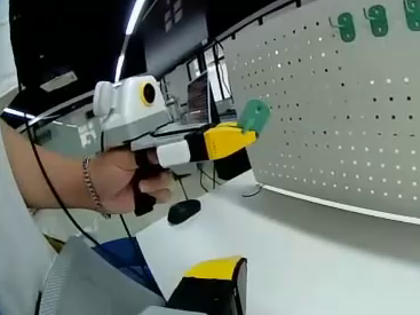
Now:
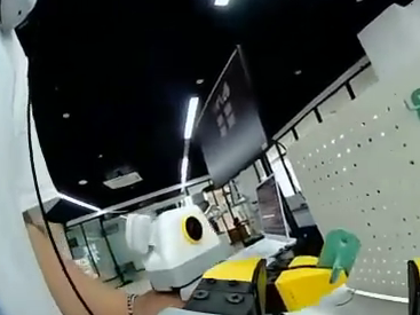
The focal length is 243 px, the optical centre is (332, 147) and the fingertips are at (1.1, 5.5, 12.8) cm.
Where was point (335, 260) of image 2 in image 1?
[249, 122]
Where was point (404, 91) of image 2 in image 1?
[334, 12]
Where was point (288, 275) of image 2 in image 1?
[214, 129]
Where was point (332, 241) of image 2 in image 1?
[249, 108]
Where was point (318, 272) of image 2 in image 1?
[236, 129]
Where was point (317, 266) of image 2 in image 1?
[236, 126]
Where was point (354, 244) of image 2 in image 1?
[265, 112]
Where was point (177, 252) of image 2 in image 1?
[134, 111]
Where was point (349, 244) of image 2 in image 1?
[261, 112]
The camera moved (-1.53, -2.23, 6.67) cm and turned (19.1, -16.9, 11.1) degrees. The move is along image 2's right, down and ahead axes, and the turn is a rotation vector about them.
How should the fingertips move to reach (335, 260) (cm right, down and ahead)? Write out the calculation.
Match in image 1: (249, 122)
Lens distortion: too large to triangulate
Depth by eye: about 15.5 cm
Right of the camera: about 0.2 cm
Down from the camera: about 7.8 cm
Offset = (right, down, depth) - fingertips = (0.2, 7.8, 15.5) - (1.1, 5.5, 12.8) = (-0.9, 2.3, 2.7) cm
Would the fingertips close on that exact spot? no
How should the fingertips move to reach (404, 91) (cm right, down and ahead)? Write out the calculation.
Match in image 1: (334, 12)
Lens distortion: too large to triangulate
Depth by eye: about 29.1 cm
Right of the camera: about 9.1 cm
Down from the camera: about -7.1 cm
Offset = (right, down, depth) - fingertips = (9.1, -7.1, 29.1) - (1.1, 5.5, 12.8) = (8.0, -12.6, 16.3) cm
Would the fingertips close on that exact spot? no
